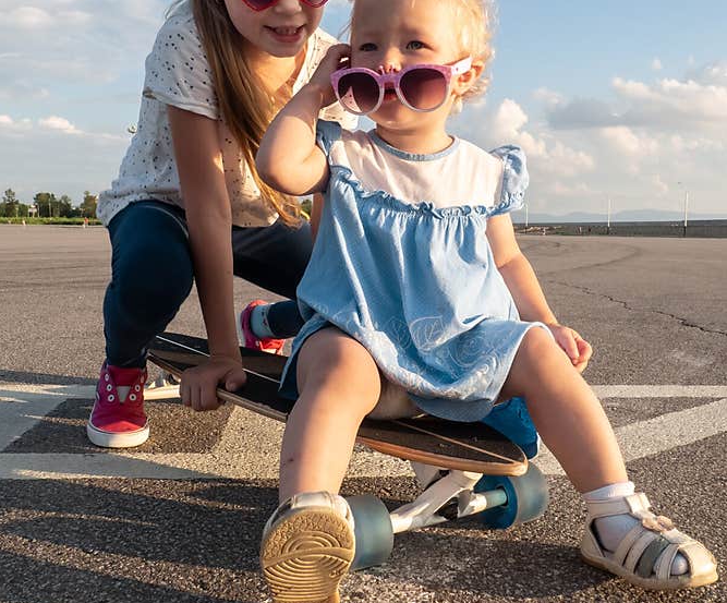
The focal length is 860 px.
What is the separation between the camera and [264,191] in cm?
313

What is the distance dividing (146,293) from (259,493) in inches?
33.1

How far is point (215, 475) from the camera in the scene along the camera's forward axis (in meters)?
2.55

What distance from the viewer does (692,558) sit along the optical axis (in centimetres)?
171

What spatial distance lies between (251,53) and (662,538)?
6.44ft

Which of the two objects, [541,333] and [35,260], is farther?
[35,260]

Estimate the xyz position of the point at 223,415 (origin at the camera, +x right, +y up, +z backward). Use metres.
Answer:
(-0.54, -0.45, -3.34)

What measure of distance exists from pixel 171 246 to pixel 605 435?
5.20 ft

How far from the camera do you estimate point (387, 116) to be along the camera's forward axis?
2349 mm

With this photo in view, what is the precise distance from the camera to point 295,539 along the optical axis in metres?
1.59

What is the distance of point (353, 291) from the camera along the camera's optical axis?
223 cm

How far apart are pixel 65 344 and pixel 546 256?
541 inches

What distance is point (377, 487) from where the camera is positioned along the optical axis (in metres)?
2.48

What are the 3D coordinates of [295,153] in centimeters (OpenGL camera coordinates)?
(-18, 39, -227)

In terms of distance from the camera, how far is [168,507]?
2256mm

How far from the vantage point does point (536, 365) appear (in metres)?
2.01

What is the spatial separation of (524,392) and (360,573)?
57cm

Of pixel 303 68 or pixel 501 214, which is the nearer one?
pixel 501 214

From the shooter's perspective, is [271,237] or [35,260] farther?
[35,260]

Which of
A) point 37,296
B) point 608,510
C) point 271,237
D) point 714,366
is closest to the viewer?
point 608,510

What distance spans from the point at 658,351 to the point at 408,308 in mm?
3123

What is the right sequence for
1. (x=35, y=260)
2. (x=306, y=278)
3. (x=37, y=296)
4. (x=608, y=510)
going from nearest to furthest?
1. (x=608, y=510)
2. (x=306, y=278)
3. (x=37, y=296)
4. (x=35, y=260)

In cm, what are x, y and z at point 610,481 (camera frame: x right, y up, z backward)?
(56, -41, -192)
